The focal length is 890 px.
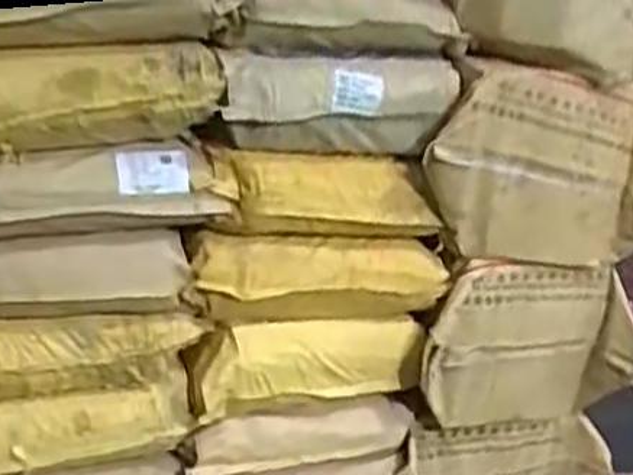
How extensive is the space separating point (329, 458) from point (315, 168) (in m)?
0.52

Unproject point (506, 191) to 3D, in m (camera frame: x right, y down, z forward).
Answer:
(0.304, -0.073, 1.426)

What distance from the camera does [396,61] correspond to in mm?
1393

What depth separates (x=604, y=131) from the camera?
1.44 metres

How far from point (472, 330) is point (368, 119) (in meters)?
0.39

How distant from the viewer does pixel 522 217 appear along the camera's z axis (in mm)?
1475

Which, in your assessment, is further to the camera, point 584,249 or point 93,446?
point 584,249

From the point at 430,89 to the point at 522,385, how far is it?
0.54 metres

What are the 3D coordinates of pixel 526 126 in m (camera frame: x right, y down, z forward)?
(0.322, -0.170, 1.366)

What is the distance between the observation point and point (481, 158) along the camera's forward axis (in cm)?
136.5

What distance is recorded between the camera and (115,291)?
52.73 inches

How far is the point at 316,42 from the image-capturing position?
1350 millimetres

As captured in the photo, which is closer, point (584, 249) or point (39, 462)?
point (39, 462)

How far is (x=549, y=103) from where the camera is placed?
1.36 m

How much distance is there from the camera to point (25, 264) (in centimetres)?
126.3

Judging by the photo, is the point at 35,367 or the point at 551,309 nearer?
the point at 35,367

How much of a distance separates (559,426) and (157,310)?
2.543 ft

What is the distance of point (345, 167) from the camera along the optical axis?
1.34 meters

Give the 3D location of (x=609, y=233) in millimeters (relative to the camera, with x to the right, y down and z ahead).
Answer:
(485, -6, 1477)

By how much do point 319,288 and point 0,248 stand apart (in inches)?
18.98

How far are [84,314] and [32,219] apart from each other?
194 mm
